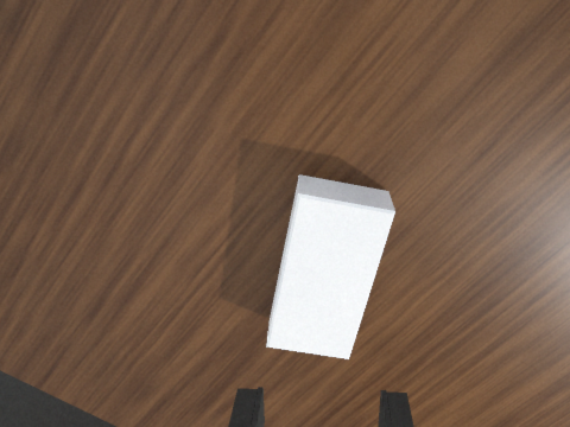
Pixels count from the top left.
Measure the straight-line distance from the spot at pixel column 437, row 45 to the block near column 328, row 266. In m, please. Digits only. 0.111
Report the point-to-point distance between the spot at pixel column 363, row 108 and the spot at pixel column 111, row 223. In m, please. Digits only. 0.140
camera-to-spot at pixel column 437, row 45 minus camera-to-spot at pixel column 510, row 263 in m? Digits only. -0.048
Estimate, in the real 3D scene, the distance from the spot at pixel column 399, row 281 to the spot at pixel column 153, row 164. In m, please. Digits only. 0.142
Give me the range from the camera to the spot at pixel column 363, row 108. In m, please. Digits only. 0.219
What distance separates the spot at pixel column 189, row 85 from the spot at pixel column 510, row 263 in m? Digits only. 0.187
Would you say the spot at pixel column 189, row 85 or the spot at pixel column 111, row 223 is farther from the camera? spot at pixel column 111, row 223
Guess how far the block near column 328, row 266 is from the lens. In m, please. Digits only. 0.230
